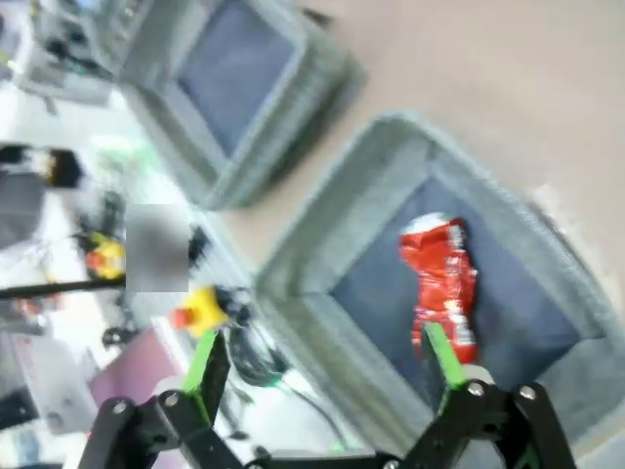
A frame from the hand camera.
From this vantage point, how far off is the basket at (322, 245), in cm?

Close to 35.5 centimetres.

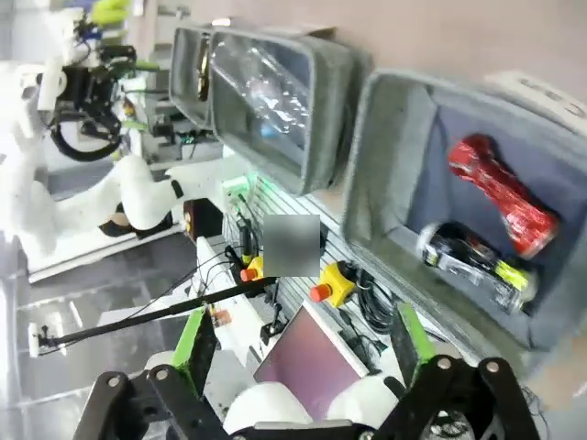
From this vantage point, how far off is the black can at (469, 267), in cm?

Close to 31.5 centimetres.

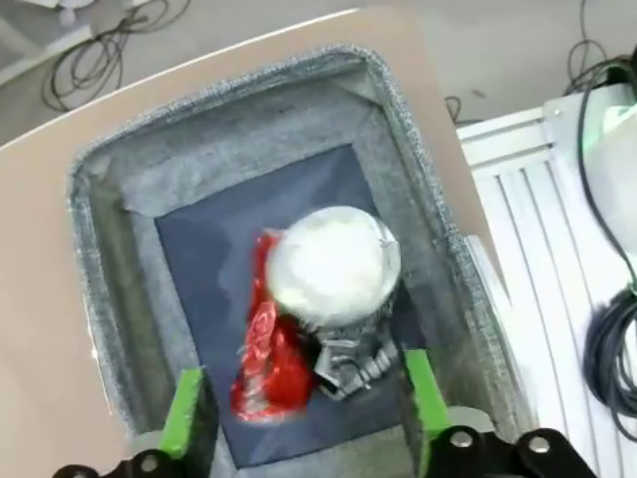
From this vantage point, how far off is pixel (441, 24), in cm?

Close to 129.2 centimetres.

